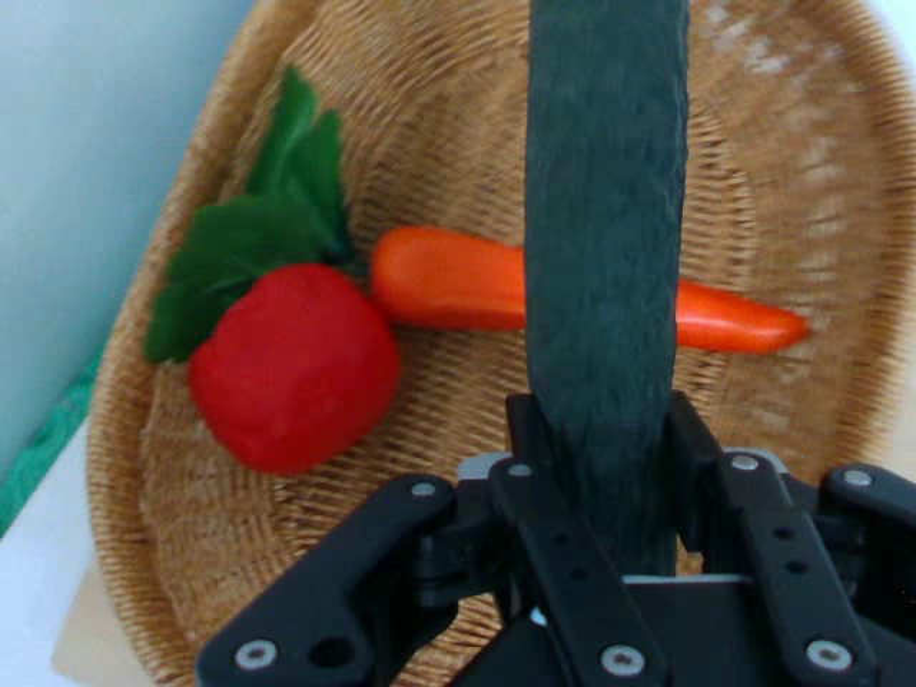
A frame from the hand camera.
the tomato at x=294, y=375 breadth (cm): 7.5
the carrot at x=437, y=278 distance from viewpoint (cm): 33.8
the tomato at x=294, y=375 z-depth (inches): 12.1
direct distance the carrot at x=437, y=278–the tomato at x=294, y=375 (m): 0.070
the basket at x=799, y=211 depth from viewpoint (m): 0.351
